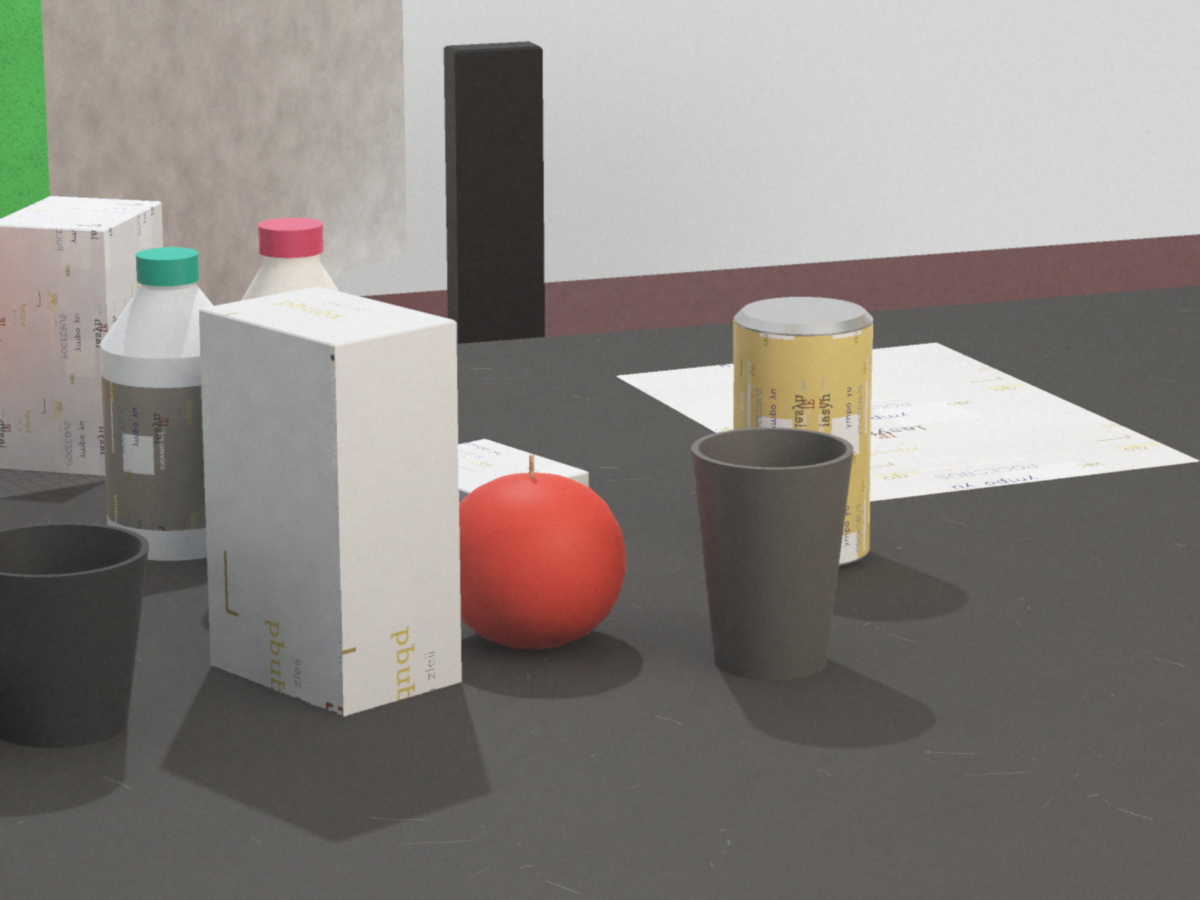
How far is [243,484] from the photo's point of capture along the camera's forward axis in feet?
4.987

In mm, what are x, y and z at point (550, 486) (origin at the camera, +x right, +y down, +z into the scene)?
(-22, 16, 1565)

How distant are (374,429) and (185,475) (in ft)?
0.835

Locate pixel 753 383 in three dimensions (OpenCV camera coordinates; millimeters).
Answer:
(72, -31, 1676)

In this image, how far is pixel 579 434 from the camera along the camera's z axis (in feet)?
6.387

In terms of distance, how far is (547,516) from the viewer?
155.0cm

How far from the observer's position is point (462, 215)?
5189 millimetres

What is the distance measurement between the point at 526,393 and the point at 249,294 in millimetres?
405

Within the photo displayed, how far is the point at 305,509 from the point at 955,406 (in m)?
0.607

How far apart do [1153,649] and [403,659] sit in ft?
1.102

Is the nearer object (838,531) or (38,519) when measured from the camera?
(838,531)

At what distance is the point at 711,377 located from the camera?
2.070 m

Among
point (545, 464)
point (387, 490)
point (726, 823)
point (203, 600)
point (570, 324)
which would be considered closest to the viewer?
point (726, 823)

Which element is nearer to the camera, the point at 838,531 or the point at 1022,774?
the point at 1022,774

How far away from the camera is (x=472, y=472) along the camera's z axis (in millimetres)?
1766

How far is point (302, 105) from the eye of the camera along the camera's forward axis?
6642 millimetres

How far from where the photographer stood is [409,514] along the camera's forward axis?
1500 millimetres
